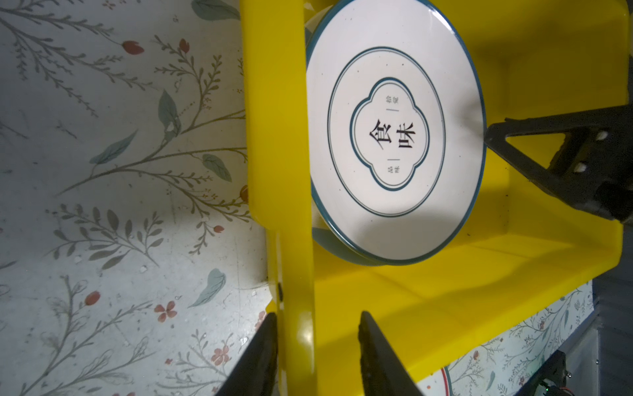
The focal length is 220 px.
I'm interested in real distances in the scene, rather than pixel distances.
Calculate the distance from the spot at (494, 333) to the spot at (287, 150). Tell me briefly. 0.158 m
Quick one: depth of the spot at (287, 150)? Answer in a sentence. I'd estimate 0.075 m.
What is the depth value of the spot at (355, 127)? Tell me briefly. 0.173 m.
From this vantage point, how far off is the spot at (243, 289)? Tell me briefly. 0.165 m, roughly.
Check whether the distance from the camera to the spot at (522, 378) is below 0.57 m. True or false? true
